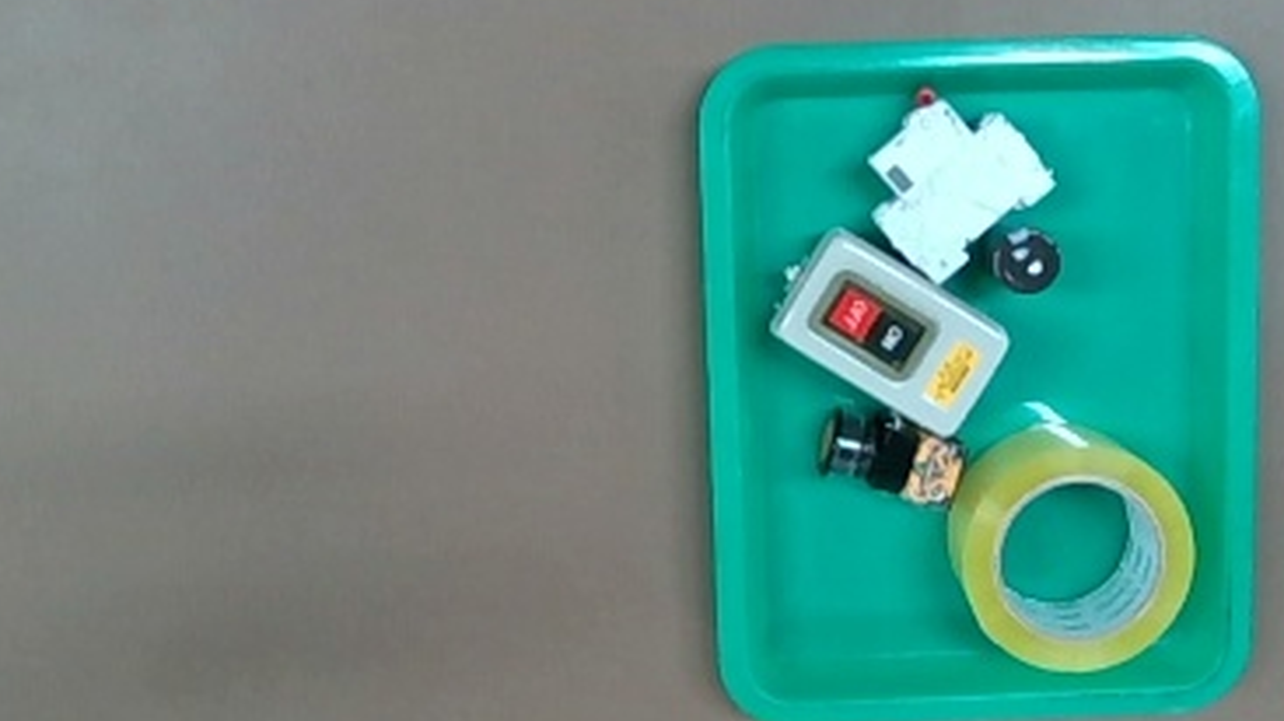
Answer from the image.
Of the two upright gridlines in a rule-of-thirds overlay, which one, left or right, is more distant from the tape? Left
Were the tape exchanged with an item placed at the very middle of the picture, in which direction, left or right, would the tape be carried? Left
